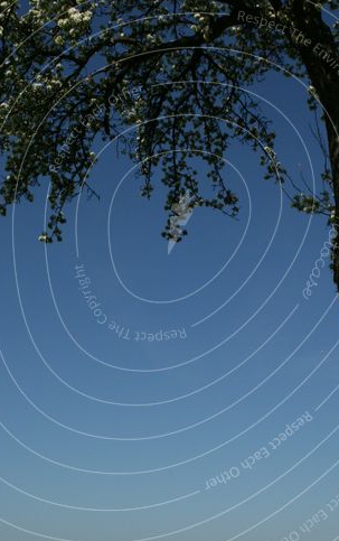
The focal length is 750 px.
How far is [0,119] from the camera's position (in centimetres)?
1456

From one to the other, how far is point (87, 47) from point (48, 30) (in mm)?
1248

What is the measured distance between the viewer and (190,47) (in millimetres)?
14349

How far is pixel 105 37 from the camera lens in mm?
15399

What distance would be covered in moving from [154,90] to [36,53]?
3.76 meters

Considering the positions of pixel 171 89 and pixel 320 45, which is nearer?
pixel 320 45

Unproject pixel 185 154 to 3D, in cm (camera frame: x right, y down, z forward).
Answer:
(39, -289, 1848)

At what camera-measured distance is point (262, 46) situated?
57.2 ft

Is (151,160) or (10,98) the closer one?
(10,98)

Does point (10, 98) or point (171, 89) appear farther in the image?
point (171, 89)

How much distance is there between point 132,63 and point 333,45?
176 inches

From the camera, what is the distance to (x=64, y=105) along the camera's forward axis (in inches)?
623

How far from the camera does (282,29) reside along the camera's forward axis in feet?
45.4

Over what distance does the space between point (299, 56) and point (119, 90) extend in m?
4.01

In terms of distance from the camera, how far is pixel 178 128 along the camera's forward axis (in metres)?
18.2

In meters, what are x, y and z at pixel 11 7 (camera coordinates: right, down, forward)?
(-2.79, -4.65, 13.15)

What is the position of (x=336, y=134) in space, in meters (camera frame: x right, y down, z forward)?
(3.02, -2.46, 13.45)

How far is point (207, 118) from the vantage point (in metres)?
18.2

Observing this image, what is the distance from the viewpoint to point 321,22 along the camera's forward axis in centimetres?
1384

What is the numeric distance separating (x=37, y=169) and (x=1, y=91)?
85.3 inches

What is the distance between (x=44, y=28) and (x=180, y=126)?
5025 mm
